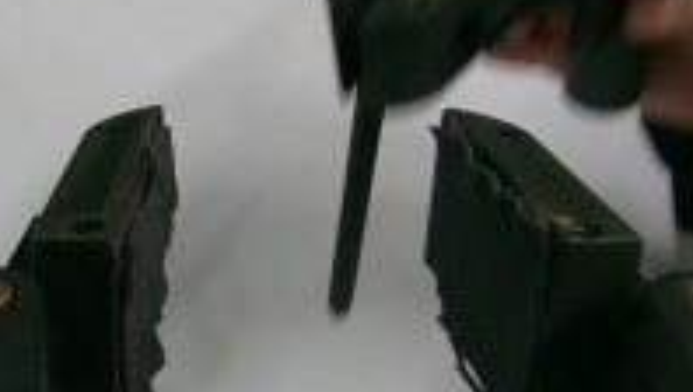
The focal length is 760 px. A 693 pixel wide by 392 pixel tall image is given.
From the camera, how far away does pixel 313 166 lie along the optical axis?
0.358m

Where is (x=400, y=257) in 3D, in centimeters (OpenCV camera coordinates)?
(2.1, 2.5, 32.9)

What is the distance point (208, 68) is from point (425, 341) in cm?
18.6

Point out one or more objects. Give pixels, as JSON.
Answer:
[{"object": "pen", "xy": [358, 183]}]

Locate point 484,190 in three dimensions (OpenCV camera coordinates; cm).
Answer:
(1.5, -0.1, 8.6)

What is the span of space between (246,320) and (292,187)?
84 mm

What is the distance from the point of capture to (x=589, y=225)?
7.5 centimetres

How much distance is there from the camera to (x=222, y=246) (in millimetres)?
298

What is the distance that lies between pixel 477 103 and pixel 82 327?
1.298 ft

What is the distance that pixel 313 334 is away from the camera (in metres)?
0.280

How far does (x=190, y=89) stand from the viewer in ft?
1.228

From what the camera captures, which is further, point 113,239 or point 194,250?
point 194,250

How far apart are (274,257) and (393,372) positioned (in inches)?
2.50

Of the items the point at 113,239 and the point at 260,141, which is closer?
the point at 113,239

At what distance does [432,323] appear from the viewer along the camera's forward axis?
30.5 centimetres

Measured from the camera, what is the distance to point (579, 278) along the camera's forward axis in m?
0.074

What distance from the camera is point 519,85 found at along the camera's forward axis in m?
0.478

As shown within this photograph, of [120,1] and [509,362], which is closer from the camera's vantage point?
[509,362]
